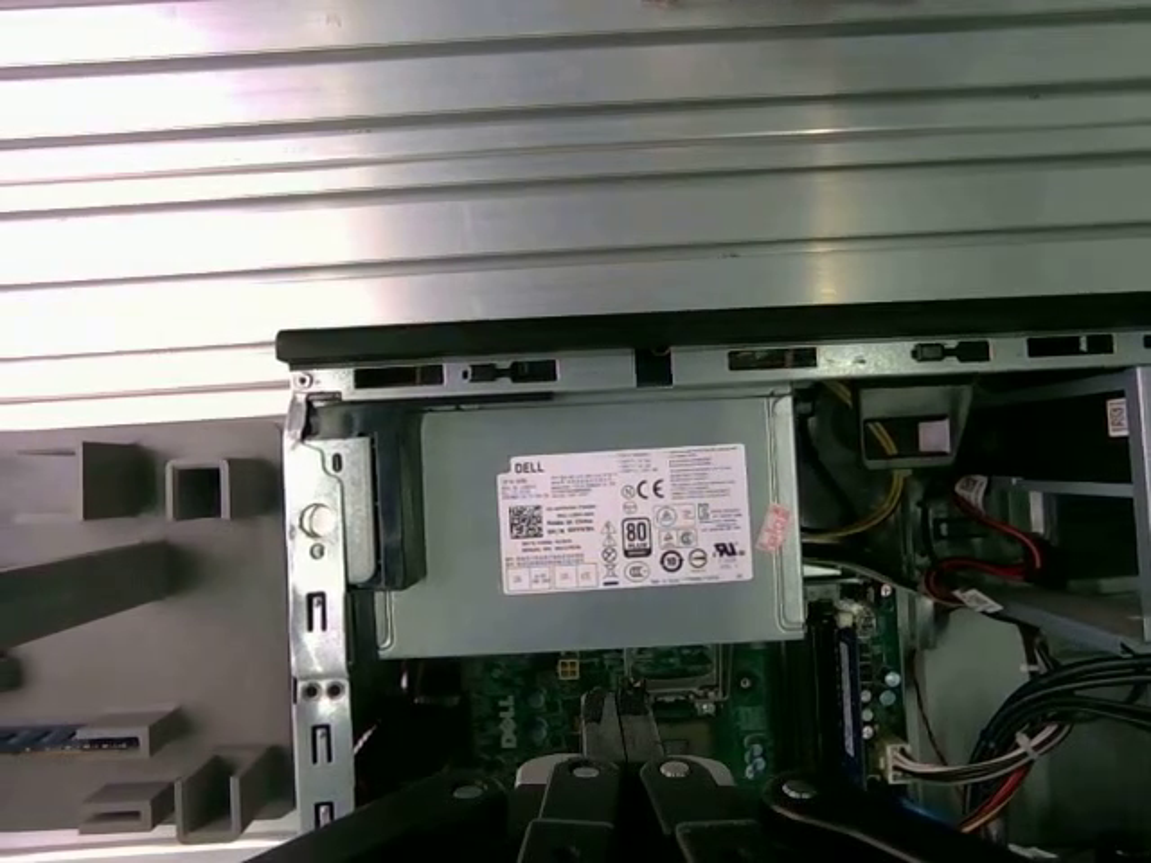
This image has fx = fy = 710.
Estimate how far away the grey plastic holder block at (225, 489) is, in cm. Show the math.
True span ~ 4.8 cm
Edge pixels: (166, 489), (268, 489)
Span in pixels = 268 - 166 = 102 px
Depth = focal length * true span / span in pixels = 710 * 4.8 / 102 = 33.4 cm
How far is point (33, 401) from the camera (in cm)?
37.9
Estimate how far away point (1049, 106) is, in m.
0.39
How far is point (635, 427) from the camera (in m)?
0.22
